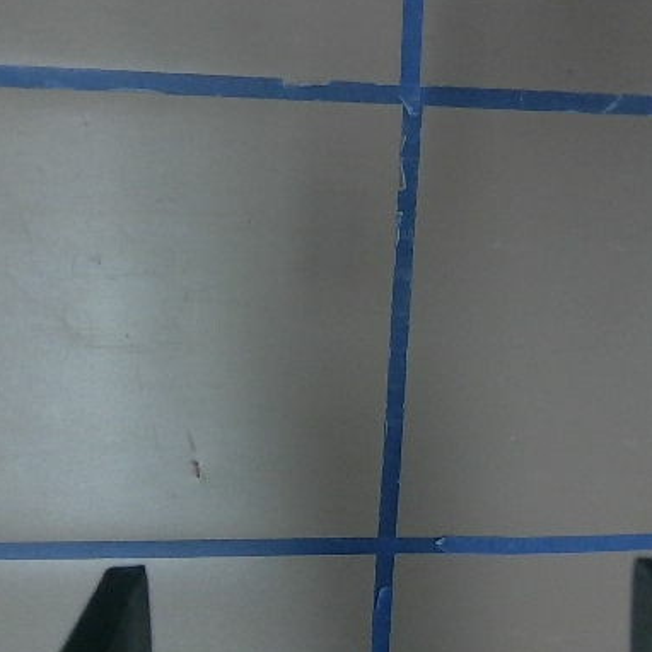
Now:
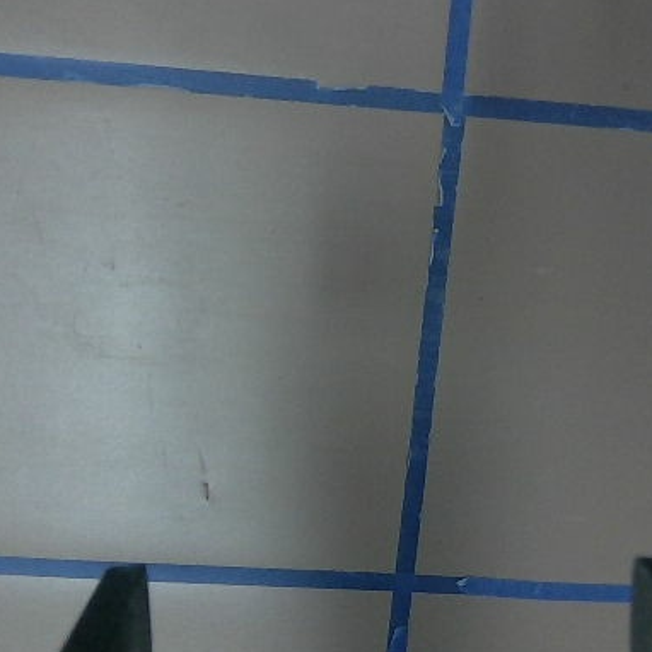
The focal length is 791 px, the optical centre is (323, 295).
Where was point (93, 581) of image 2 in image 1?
[93, 566]
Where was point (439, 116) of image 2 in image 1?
[398, 107]
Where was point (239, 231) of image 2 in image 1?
[217, 222]
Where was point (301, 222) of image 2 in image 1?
[274, 211]
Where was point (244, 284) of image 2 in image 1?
[224, 272]
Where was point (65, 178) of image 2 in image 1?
[49, 179]
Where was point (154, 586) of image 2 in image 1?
[152, 564]
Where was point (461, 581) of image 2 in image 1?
[440, 540]
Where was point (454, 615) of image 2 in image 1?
[435, 573]
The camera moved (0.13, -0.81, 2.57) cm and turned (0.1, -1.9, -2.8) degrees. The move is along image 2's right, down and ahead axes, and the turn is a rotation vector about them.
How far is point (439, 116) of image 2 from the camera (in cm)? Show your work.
Same point in image 1: (398, 107)
Lens distortion: small
With the camera's turn undone = (398, 107) rotated by (-0.1, 1.9, 2.8) degrees = (434, 112)
Parallax in x = 434 − 439 = -5 px, too small to triangulate
Depth ≈ 36.5 cm
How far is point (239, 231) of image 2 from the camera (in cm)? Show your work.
Same point in image 1: (217, 222)
Lens distortion: small
With the camera's turn undone = (217, 222) rotated by (-0.1, 1.9, 2.8) degrees = (247, 219)
Parallax in y = 219 − 231 = -12 px
Pixels from centre = 219 − 295 = -76 px
Depth = (focal length × move down − pixels from centre × move ahead) / parallax = (791 × (-0.81) − (-76) × 2.57) / (-12) = (-640.71 − (-195.32)) / (-12) = -445.39 / (-12) = 37.1 cm
